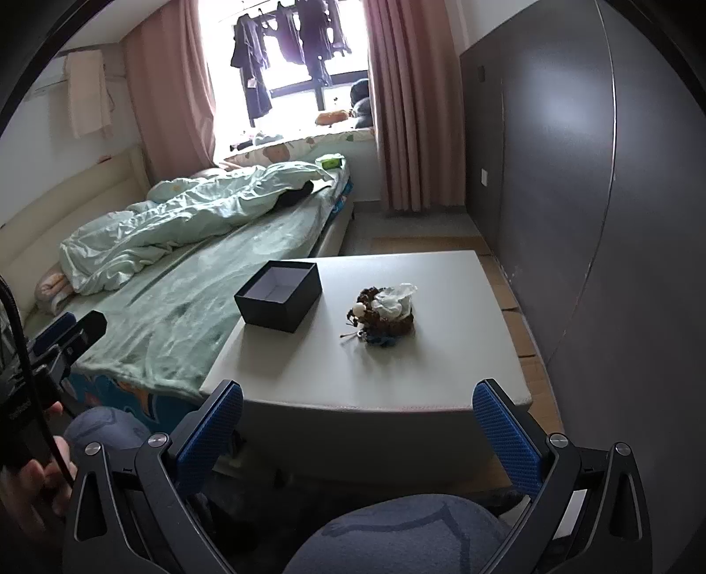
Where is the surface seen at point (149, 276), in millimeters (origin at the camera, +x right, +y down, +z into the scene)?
(-670, -90, 692)

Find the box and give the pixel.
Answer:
(278,300)

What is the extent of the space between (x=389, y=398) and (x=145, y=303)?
0.644 metres

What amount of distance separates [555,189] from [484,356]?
2.217ft

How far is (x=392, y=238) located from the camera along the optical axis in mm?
1585

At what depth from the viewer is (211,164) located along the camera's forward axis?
65.19 inches

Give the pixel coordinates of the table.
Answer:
(397,375)

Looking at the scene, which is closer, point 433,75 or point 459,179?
point 433,75

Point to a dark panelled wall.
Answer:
[595,199]

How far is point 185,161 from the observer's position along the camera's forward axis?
65.64 inches

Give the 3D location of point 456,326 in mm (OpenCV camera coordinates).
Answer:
(142, 32, 370)

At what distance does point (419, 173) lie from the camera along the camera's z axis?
1.604 metres

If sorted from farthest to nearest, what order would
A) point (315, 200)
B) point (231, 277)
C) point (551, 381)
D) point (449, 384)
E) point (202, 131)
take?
point (202, 131)
point (315, 200)
point (551, 381)
point (231, 277)
point (449, 384)

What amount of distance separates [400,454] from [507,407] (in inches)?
13.46

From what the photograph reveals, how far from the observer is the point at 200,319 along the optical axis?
1.539 feet

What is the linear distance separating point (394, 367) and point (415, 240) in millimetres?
1305

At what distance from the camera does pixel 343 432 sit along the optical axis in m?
0.327

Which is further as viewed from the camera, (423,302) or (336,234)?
(336,234)

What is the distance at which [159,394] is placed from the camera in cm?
33.9

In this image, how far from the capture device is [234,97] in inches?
75.67
